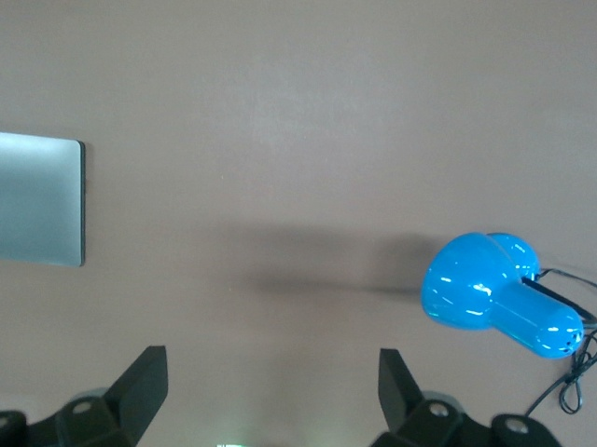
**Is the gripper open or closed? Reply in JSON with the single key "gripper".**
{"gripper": "open"}

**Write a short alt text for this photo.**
A robot gripper's view of a plain surface with a flat silver device at the left edge and a glossy blue lamp with a cord at the right.

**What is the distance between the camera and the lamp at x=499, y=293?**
0.358 meters

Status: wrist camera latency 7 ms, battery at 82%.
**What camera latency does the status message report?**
The reported wrist camera latency is 7 ms.

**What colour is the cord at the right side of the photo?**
The cord is black.

